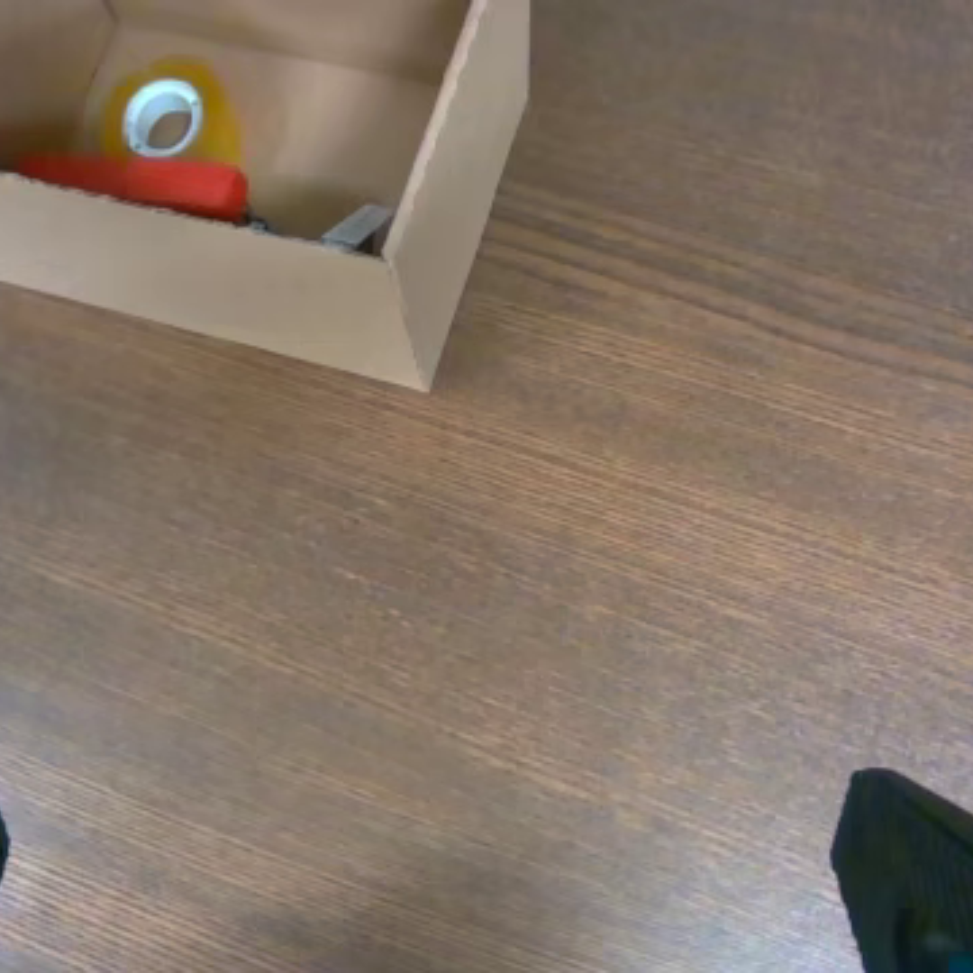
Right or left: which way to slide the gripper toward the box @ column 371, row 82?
left
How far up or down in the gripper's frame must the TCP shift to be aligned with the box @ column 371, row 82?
up 7.2 cm
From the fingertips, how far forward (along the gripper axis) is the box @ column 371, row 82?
33.0 cm
